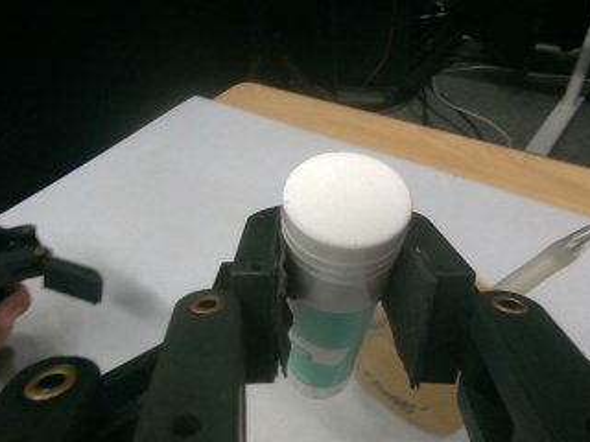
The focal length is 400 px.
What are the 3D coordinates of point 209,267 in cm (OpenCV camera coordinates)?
(-7.6, 4.1, 35.3)

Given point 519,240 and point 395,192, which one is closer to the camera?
point 395,192

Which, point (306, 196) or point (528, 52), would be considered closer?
point (306, 196)

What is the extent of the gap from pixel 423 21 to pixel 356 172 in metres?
1.747

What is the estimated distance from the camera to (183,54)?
1242 mm

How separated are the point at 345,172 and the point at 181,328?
4.9cm

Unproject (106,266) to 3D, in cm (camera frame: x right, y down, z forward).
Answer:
(-17.6, 4.2, 37.1)

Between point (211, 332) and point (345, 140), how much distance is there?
1.493 feet

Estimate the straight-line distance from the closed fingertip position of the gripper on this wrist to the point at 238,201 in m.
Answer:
0.308

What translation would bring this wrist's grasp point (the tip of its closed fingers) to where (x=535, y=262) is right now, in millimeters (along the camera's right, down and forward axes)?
(105, 11, 75)

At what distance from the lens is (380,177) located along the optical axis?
9.0cm

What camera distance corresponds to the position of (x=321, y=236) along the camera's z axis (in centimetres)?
8.0

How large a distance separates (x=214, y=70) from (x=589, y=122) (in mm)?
1339

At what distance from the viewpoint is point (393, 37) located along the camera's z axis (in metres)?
1.453

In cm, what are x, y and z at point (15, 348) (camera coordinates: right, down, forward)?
(-22.4, 10.3, 31.7)

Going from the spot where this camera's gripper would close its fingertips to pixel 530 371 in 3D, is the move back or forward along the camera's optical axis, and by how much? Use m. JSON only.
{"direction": "back", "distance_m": 0.057}

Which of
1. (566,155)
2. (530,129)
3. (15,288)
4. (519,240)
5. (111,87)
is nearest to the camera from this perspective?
(15,288)

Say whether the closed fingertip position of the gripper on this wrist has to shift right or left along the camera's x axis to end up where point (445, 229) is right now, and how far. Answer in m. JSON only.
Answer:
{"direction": "right", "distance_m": 0.122}

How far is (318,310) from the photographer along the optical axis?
94mm

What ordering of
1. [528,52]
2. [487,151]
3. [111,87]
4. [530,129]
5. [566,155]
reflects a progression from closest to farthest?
[487,151]
[111,87]
[566,155]
[530,129]
[528,52]

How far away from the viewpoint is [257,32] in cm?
146.7

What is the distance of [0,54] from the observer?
0.832m

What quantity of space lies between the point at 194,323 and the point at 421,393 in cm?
17.2

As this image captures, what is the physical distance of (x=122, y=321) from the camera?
0.323m

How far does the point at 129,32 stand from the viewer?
3.503ft

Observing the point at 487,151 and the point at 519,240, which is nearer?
the point at 519,240
